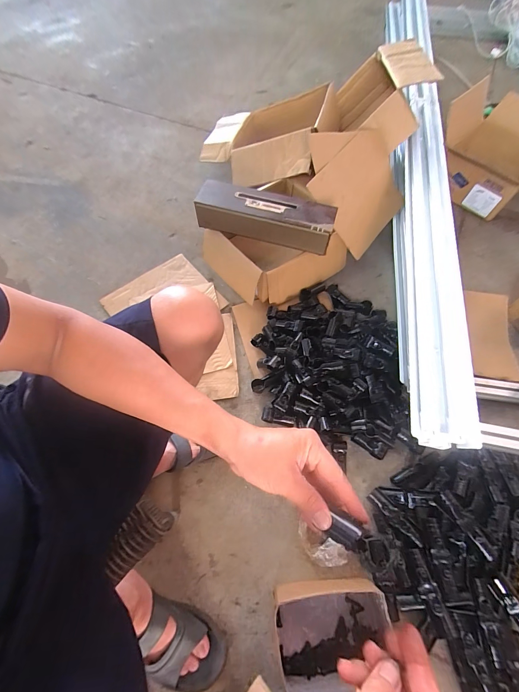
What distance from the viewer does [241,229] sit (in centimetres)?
83.7

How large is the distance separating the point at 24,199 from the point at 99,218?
1.366ft

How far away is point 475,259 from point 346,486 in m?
1.10

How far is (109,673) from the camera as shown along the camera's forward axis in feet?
1.07

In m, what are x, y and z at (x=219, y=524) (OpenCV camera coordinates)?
(-0.089, 0.394, 0.646)

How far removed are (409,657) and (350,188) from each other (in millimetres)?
954

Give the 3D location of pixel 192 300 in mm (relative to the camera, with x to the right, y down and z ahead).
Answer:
(-95, -65, 417)

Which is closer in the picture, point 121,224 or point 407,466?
point 407,466

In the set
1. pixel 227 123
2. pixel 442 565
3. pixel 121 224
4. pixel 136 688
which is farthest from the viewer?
pixel 227 123

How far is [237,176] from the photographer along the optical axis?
1.19 m

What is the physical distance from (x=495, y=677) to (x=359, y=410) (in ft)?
1.69

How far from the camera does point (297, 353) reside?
76.5cm

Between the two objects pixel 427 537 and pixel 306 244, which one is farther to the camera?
pixel 306 244

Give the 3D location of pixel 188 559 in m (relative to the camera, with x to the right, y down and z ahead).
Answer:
(-0.148, 0.449, 0.616)

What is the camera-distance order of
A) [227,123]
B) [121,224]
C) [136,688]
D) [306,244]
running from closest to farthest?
[136,688]
[306,244]
[121,224]
[227,123]

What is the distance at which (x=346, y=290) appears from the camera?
0.96m

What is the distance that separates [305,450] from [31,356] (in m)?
0.31

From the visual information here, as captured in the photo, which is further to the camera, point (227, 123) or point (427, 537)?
point (227, 123)

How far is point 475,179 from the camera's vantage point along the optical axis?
3.624 feet

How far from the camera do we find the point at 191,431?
1.090 ft

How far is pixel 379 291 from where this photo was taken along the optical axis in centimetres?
95.1

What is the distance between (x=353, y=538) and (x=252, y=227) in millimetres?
745

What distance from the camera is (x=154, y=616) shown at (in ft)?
1.72
